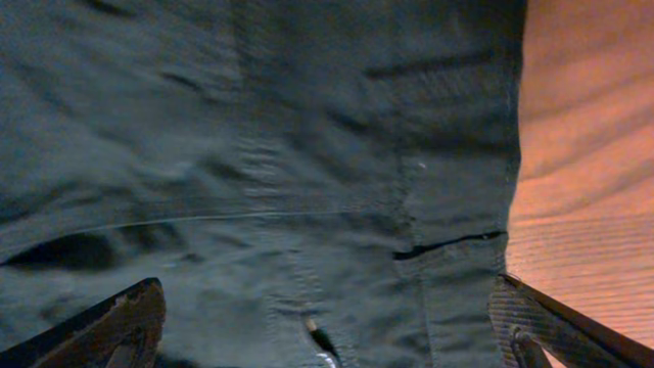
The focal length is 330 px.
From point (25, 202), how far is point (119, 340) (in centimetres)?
17.4

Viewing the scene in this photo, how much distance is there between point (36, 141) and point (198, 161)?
3.59 inches

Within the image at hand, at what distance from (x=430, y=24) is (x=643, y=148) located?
9.4 cm

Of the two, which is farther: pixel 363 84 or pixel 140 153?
pixel 140 153

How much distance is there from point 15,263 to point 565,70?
1.056 feet

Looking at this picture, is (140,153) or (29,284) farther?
(29,284)

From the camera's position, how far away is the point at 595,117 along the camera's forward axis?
122 millimetres

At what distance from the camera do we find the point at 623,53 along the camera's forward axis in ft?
0.368

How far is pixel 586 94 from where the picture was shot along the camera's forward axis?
12.0 centimetres

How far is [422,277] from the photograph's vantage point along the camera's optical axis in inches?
6.66

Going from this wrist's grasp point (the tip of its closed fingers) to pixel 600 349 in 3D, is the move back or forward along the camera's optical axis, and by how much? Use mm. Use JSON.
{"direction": "back", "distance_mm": 36}

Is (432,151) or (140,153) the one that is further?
(140,153)

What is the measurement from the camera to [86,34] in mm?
141

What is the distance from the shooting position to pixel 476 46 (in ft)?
0.389

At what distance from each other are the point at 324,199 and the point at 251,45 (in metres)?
0.074

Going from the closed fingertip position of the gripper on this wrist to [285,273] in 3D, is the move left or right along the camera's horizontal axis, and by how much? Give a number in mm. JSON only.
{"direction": "left", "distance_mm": 21}

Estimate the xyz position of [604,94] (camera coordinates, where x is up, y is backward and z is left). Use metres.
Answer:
(0.032, -0.119, -0.101)

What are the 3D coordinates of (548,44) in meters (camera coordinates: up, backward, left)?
(0.048, -0.115, -0.078)

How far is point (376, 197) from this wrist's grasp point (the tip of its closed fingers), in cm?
6.9

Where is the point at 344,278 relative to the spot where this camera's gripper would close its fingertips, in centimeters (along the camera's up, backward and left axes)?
(-1.7, -8.3, -1.1)

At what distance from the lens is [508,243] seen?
15.2cm

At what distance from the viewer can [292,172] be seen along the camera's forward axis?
15.4 cm

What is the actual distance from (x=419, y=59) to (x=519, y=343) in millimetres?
97

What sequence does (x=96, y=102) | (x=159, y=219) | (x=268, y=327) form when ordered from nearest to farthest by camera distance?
(x=96, y=102), (x=159, y=219), (x=268, y=327)

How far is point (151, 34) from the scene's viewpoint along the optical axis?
13.6cm

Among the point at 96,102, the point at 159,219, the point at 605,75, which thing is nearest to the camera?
the point at 605,75

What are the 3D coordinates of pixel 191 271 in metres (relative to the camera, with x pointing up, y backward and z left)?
(-0.052, -0.195, 0.078)
